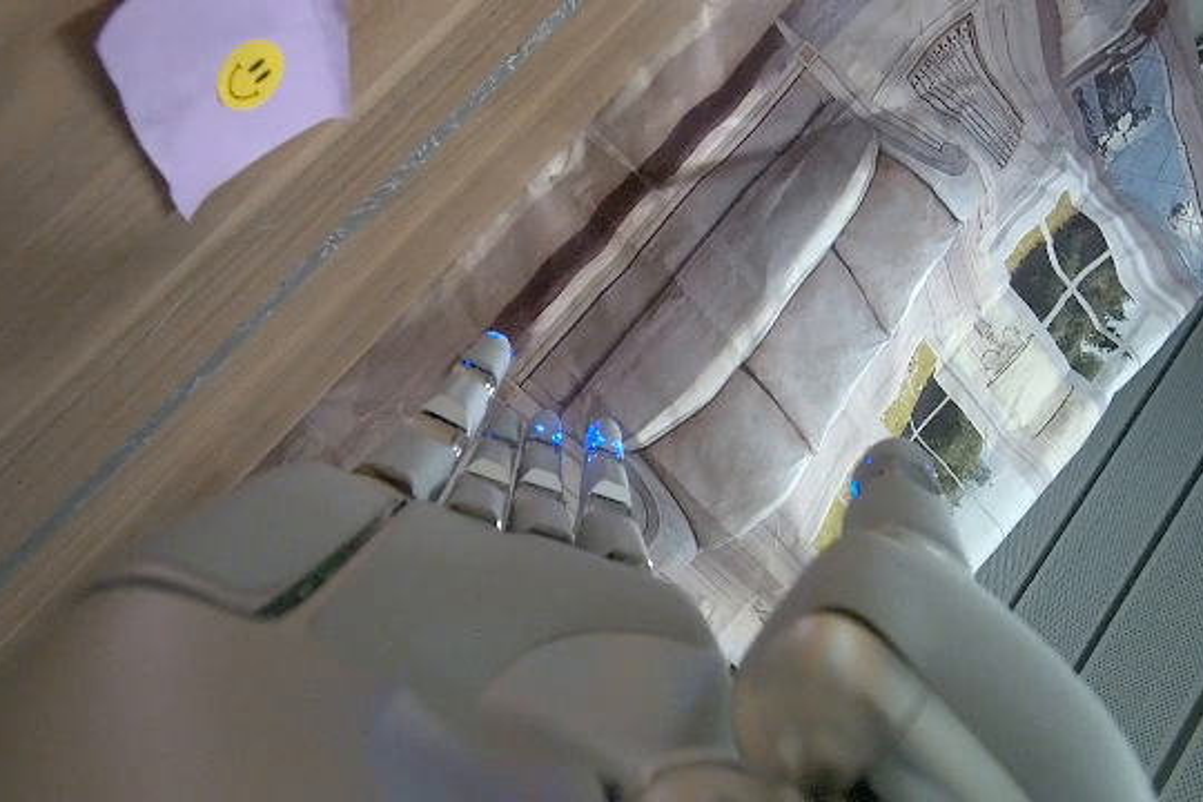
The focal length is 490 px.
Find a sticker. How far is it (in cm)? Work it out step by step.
Location: (235, 92)
Edge pixels: (219, 75), (281, 75)
Size in pixels = 281 - 219 = 62 px
True size ≈ 1.9 cm
Depth = focal length · true size / size in pixels = 490 · 1.9 / 62 = 15.0 cm
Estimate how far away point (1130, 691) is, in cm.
109.0
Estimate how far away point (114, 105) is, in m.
0.14
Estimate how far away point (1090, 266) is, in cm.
75.1
